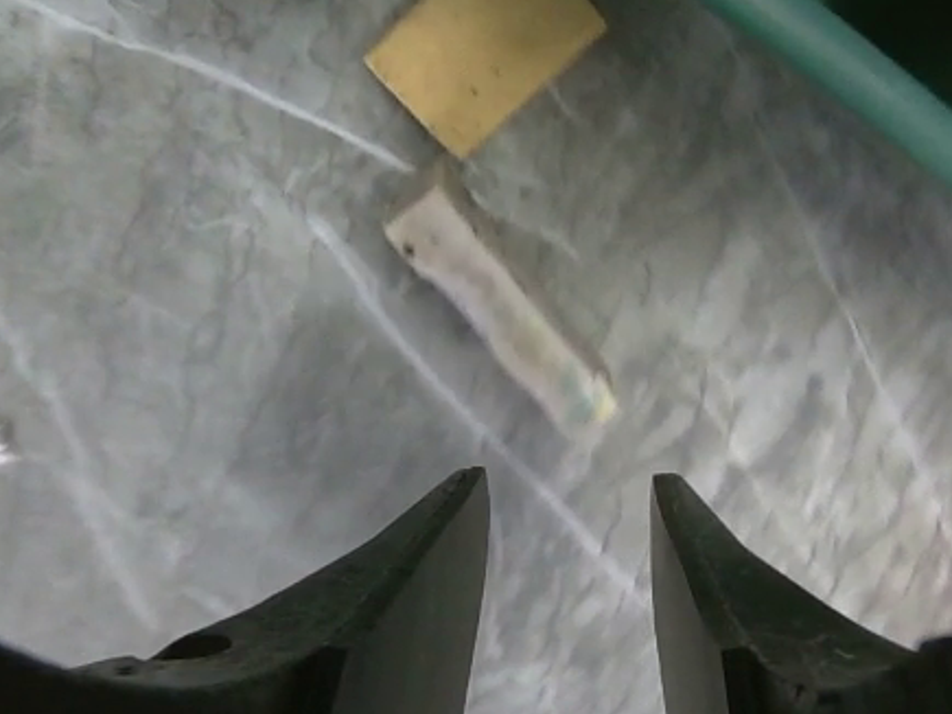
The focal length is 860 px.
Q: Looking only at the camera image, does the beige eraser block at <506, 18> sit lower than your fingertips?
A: No.
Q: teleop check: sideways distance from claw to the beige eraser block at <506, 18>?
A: Left by 0.9 cm.
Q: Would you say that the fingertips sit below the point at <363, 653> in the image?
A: No.
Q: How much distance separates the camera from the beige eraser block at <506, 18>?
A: 13.3 cm.
